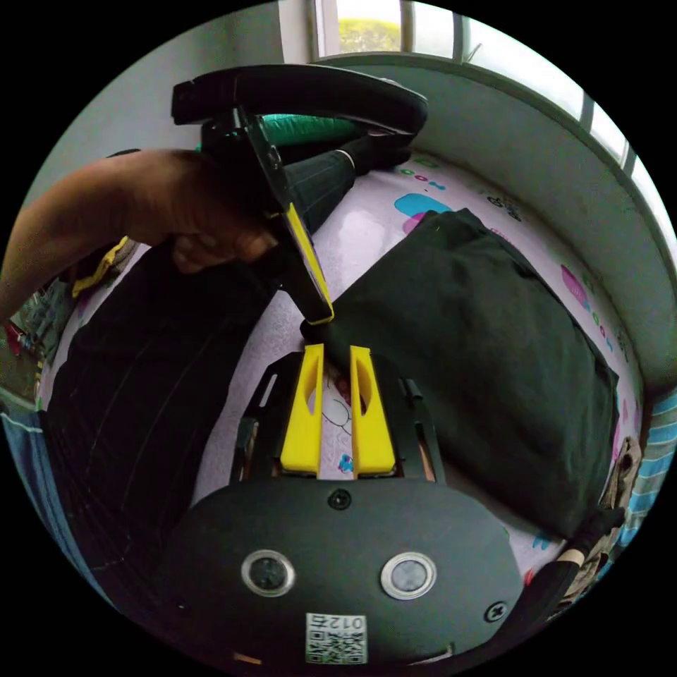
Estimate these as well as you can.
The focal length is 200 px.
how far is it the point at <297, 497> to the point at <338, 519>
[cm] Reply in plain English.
The distance separating the point at <297, 497> and the point at <338, 519> is roughly 1.2 centimeters.

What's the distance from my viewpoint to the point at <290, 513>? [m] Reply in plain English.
Measured from the camera, the point at <290, 513> is 0.040 meters away.

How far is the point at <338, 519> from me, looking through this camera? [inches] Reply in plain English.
The estimated depth of the point at <338, 519> from the camera is 1.5 inches.

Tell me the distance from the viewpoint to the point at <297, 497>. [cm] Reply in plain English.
The point at <297, 497> has a depth from the camera of 4.3 centimeters.

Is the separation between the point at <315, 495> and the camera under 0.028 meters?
No

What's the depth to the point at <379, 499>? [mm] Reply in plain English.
The point at <379, 499> lies at roughly 43 millimeters from the camera.

